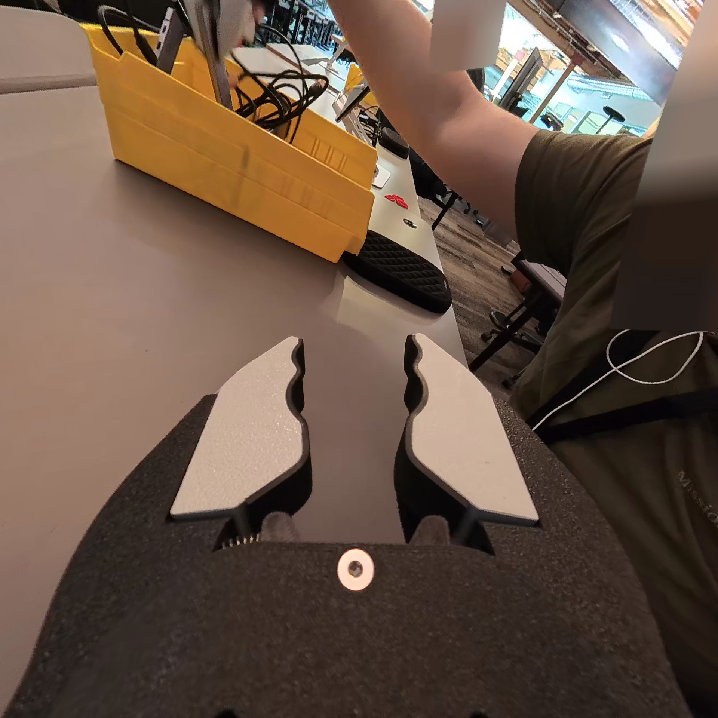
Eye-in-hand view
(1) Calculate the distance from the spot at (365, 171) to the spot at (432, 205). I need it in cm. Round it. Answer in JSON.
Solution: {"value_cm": 374}
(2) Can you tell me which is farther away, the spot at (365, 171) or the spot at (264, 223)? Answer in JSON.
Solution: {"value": "spot at (365, 171)"}
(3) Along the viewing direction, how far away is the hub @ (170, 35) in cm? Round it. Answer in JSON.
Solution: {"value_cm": 31}
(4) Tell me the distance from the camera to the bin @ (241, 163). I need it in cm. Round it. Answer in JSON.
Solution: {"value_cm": 31}
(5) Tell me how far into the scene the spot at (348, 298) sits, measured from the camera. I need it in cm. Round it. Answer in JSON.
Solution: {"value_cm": 36}
